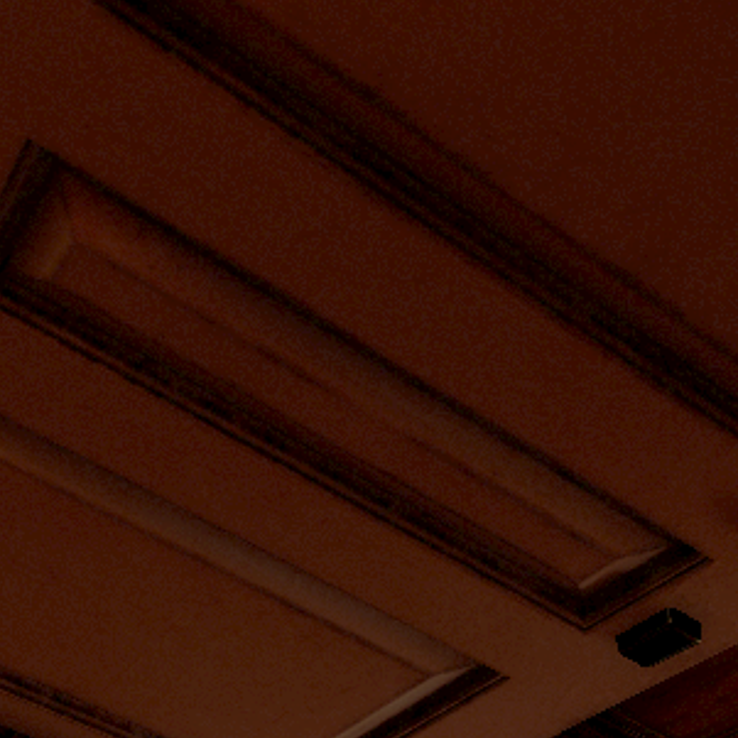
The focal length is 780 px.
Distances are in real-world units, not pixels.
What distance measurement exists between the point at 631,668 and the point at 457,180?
746 mm

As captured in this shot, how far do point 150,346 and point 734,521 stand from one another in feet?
2.12

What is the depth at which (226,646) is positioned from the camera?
122cm

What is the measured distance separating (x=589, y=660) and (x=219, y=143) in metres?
0.82

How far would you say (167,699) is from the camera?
4.46 feet

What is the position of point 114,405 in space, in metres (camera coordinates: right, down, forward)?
(-0.27, 0.03, 0.91)

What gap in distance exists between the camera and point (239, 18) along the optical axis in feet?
1.91

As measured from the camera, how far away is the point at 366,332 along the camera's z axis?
772mm

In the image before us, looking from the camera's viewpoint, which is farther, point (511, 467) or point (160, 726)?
point (160, 726)

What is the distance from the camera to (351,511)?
966 mm

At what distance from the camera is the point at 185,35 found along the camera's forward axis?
0.61m

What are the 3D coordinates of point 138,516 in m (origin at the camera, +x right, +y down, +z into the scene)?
(-0.27, 0.17, 1.06)

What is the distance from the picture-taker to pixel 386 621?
1141 millimetres

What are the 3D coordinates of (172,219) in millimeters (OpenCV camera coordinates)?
(-175, -140, 723)

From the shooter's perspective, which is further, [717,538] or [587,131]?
[717,538]

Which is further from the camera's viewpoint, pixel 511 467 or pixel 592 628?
pixel 592 628

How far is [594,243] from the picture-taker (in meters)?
0.65

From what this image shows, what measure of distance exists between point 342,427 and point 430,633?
383 mm

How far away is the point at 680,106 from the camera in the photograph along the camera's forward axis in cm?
55

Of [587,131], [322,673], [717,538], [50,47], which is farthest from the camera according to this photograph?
[322,673]

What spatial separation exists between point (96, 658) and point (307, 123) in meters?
0.96

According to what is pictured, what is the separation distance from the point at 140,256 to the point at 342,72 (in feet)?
0.95

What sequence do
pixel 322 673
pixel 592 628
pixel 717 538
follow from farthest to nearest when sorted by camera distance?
pixel 322 673, pixel 592 628, pixel 717 538
